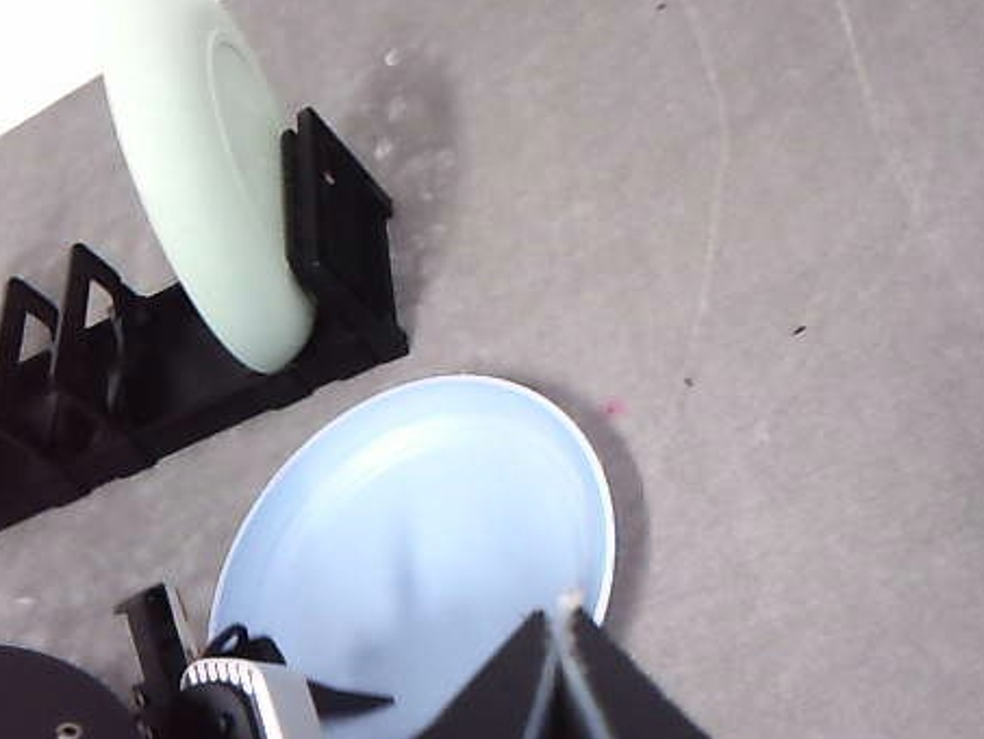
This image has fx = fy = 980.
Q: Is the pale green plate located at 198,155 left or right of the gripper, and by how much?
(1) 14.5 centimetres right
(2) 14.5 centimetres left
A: 2
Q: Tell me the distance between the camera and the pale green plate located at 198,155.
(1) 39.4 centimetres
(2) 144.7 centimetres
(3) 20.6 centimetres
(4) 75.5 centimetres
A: 1
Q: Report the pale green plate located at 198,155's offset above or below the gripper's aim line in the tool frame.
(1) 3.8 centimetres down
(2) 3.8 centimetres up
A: 2
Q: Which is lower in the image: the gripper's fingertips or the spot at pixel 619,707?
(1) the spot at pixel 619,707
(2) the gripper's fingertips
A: 1
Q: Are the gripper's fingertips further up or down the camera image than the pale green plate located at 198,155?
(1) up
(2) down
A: 2
